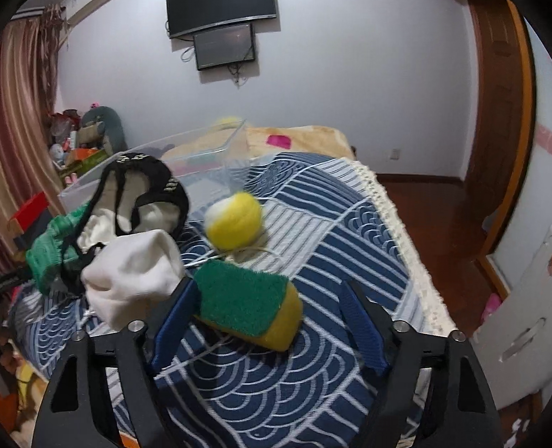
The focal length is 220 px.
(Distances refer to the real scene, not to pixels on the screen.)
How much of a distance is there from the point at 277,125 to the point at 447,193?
1.620 metres

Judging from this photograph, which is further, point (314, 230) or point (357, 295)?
point (314, 230)

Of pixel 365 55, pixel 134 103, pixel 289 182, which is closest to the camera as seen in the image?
pixel 289 182

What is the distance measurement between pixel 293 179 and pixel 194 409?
21.8 centimetres

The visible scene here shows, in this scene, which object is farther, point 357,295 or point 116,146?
point 116,146

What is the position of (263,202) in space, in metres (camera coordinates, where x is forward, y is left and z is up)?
(0.219, 0.012, 0.021)

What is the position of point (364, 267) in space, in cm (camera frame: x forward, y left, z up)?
(14.0, -6.0, -3.0)

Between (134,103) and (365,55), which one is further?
(134,103)

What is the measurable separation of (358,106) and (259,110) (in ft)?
2.332

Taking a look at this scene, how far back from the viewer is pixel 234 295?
0.102 m

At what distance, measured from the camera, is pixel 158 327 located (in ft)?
0.221

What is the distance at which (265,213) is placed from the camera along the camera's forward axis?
20.6 centimetres

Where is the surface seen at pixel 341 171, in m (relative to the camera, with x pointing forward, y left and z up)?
(0.260, -0.081, 0.064)

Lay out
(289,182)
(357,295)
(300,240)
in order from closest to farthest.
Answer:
1. (357,295)
2. (300,240)
3. (289,182)

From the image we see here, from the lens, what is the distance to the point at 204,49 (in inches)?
41.07

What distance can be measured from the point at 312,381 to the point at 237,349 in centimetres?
4.7

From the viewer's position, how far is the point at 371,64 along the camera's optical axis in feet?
3.768

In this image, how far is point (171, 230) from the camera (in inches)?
7.21

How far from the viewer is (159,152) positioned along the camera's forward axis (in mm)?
327

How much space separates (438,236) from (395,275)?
1.414 meters

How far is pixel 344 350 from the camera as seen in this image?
0.100 m

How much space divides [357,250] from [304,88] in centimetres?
149.0

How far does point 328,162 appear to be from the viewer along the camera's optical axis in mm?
276
